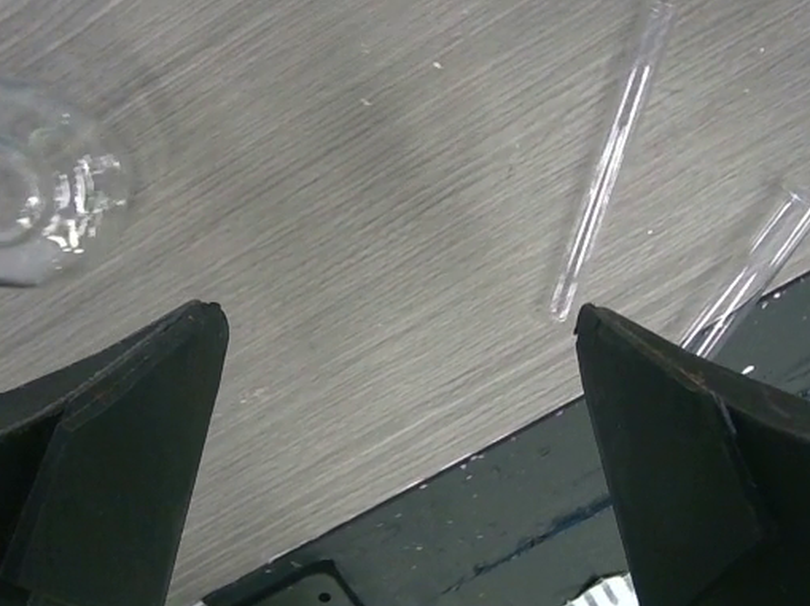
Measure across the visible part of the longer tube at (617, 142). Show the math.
Real size ≈ 14.9 cm
Opposite edges: (556, 319), (665, 3)
Apparent size = sqrt((665 - 556)^2 + (319 - 3)^2) = 334 px
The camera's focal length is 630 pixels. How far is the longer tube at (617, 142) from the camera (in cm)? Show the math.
Depth = focal length * real size / apparent size = 630 * 14.9 / 334 = 28.1 cm
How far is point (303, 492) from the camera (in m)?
0.312
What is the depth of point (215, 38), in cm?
26.2
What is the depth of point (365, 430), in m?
0.306
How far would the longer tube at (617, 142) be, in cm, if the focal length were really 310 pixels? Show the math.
Depth = focal length * real size / apparent size = 310 * 14.9 / 334 = 13.8 cm
